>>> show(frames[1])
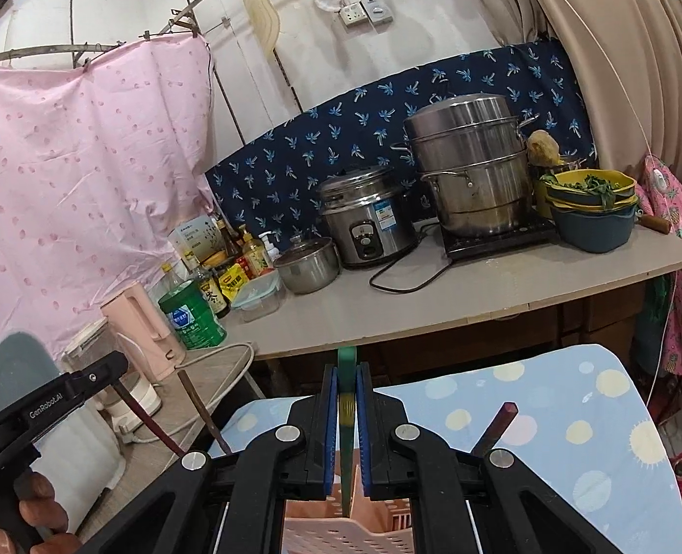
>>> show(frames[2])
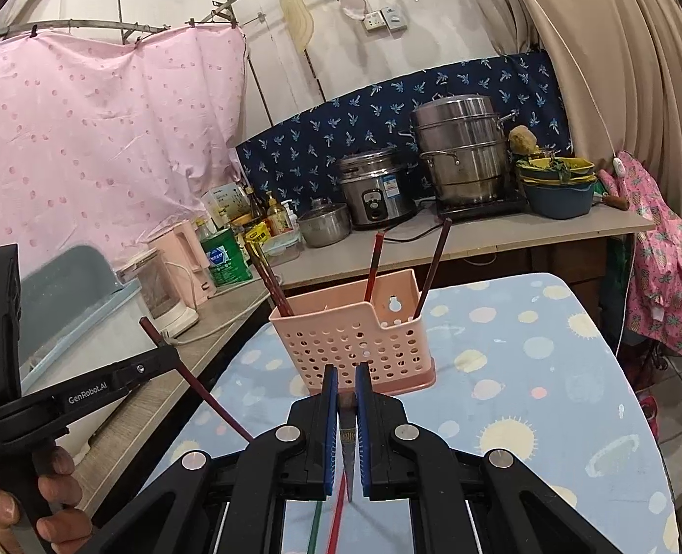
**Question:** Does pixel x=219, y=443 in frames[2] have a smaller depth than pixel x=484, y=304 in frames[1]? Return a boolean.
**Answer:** True

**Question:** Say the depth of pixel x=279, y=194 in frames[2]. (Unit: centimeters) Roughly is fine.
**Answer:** 141 centimetres.

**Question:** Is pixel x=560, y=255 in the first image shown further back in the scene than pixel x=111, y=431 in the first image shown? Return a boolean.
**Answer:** True

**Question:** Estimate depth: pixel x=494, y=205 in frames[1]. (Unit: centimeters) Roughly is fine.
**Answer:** 60 centimetres.

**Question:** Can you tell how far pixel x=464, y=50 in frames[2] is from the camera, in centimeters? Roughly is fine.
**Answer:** 95 centimetres.

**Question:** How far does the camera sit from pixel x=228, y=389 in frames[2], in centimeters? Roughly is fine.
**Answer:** 52 centimetres.

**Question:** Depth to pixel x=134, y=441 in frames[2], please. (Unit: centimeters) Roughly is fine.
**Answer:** 34 centimetres.

